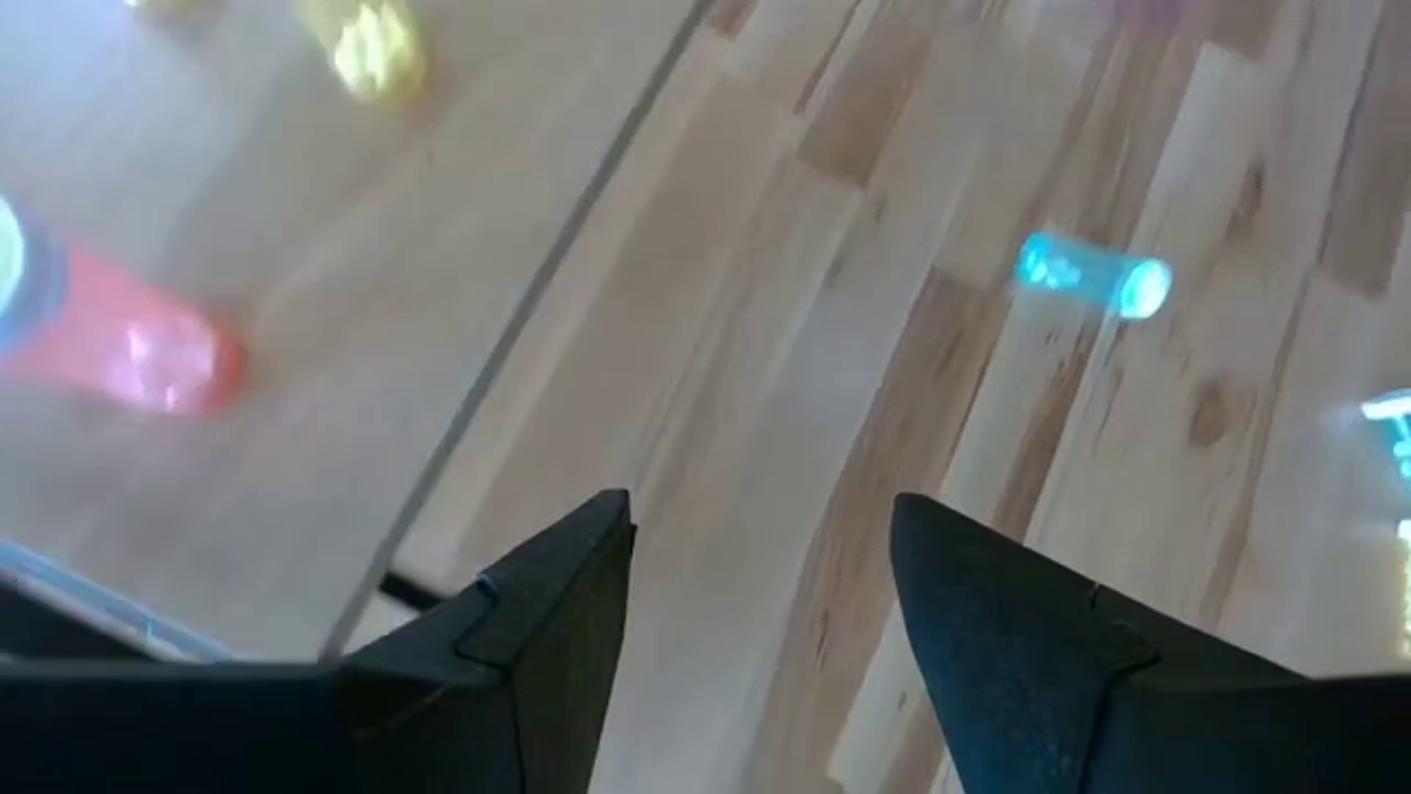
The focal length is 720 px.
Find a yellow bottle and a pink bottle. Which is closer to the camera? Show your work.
Yellow bottle: pixel (375, 67), depth ≈ 17.0 cm
Pink bottle: pixel (104, 338), depth ≈ 12.2 cm
Comparison: 12.2 < 17.0
Answer: pink bottle
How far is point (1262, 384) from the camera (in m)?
0.347
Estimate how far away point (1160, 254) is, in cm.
35.6
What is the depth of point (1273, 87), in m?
0.381
